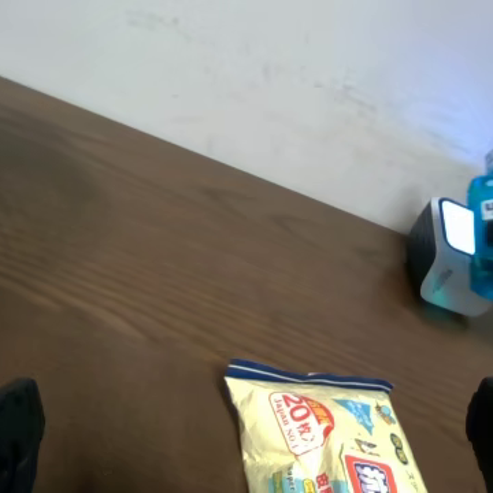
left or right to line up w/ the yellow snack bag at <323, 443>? right
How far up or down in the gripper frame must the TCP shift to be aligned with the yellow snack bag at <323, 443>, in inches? 5.5 in down
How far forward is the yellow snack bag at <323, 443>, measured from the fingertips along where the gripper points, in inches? 4.2 in
